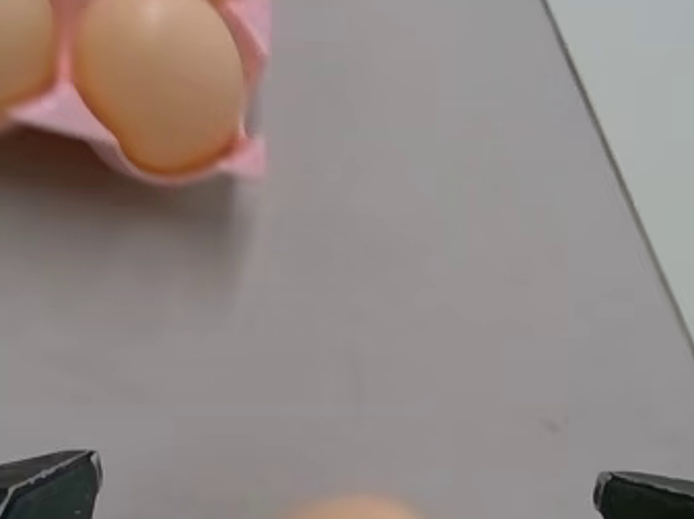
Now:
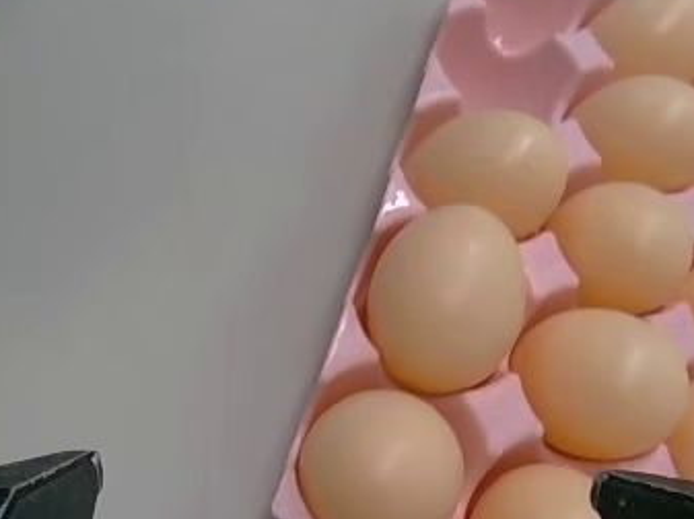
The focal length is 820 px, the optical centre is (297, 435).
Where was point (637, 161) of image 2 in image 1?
out of view
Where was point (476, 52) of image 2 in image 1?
out of view
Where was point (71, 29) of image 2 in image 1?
out of view
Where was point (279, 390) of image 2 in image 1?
out of view
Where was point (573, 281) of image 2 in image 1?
out of view
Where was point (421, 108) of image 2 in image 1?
out of view
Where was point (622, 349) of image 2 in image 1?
out of view
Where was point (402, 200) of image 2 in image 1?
out of view
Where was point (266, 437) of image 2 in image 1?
out of view
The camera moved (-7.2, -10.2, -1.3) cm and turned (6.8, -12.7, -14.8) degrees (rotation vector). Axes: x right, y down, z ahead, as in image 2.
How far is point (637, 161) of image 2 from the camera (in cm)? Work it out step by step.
Same point in image 1: out of view, so can't triangulate
Estimated depth ≈ 24.1 cm
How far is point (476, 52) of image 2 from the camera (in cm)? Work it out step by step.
Same point in image 1: out of view, so can't triangulate
Estimated depth ≈ 26.3 cm
